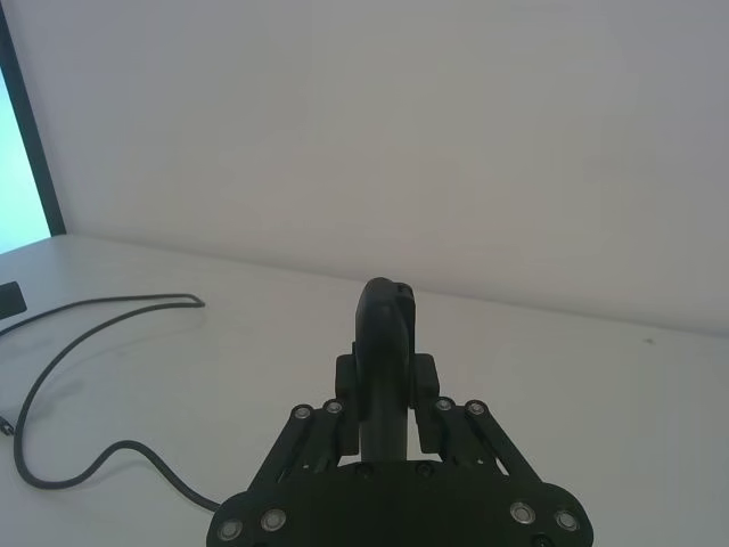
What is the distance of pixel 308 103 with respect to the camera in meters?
0.603

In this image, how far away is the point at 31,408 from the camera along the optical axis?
1.325 feet

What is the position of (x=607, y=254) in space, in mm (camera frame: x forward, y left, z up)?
(571, -309, 24)

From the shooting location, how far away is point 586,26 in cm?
47.9

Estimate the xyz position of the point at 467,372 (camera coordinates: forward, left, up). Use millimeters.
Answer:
(468, -105, -103)

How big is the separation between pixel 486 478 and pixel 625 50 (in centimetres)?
53.0

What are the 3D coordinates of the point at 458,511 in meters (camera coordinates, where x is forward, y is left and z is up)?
(0.101, -0.021, -0.054)

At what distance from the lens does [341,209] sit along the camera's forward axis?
654 millimetres

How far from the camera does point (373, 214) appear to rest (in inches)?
25.29

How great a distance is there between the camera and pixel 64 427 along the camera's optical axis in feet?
1.259

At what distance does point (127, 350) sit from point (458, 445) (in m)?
0.460

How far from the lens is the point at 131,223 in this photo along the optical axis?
790 millimetres

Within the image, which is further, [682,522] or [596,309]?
[596,309]

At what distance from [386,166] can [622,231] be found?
31.1cm

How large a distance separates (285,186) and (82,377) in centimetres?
36.2

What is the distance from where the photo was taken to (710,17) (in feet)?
1.468

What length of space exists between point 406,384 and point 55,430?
0.373 meters

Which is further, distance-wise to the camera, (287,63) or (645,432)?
(287,63)

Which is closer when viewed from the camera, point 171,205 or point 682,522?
point 682,522

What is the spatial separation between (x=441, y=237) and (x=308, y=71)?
0.285 meters

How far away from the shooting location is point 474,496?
10.5 centimetres

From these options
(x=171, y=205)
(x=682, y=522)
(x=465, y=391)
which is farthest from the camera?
(x=171, y=205)

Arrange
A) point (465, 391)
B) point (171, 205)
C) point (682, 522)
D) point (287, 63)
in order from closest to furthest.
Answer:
point (682, 522) → point (465, 391) → point (287, 63) → point (171, 205)
